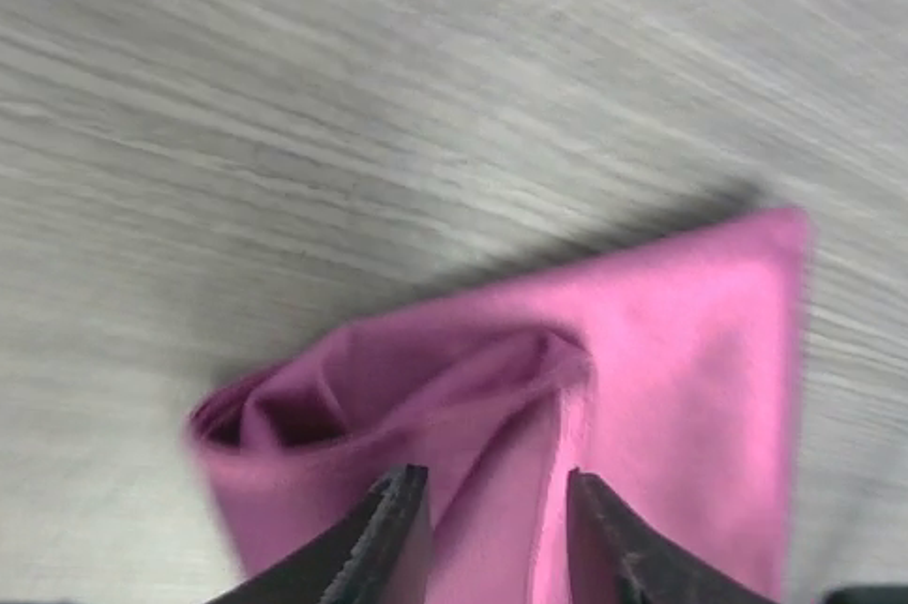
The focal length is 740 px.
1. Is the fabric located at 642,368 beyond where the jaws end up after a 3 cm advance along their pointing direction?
yes
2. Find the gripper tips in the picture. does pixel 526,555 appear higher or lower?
lower
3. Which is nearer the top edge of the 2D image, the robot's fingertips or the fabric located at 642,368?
the fabric located at 642,368
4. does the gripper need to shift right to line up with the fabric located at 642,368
yes
